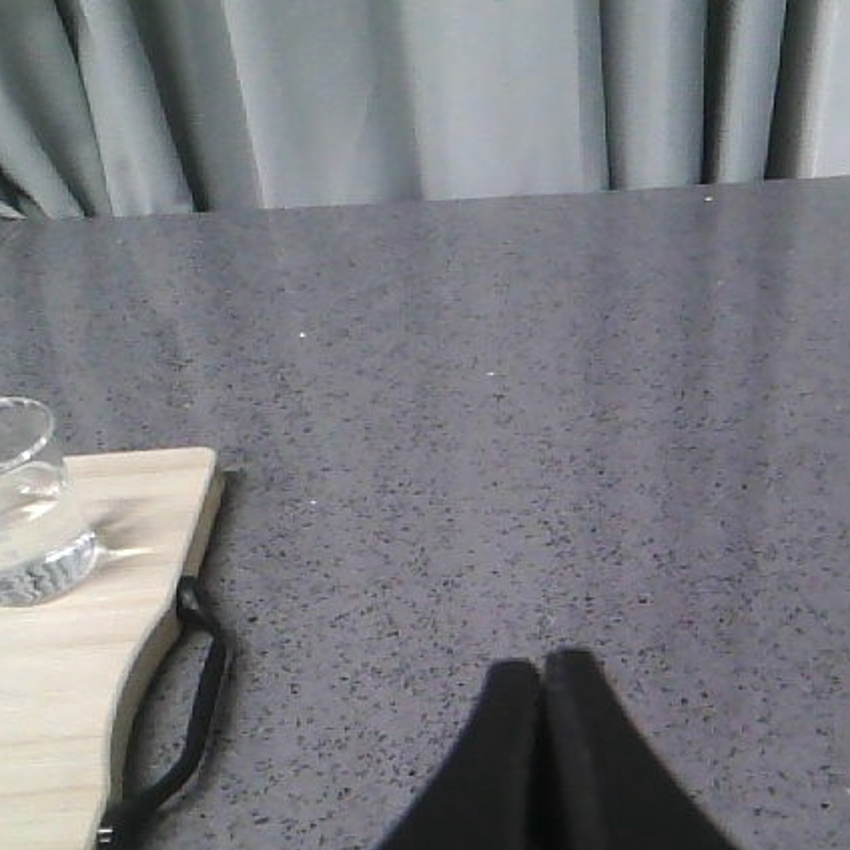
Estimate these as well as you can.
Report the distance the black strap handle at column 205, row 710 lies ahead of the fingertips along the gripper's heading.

0.179 m forward.

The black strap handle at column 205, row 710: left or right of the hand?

I'm going with left.

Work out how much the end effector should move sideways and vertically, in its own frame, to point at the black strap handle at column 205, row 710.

You'd move 0.111 m left and 0.121 m down.

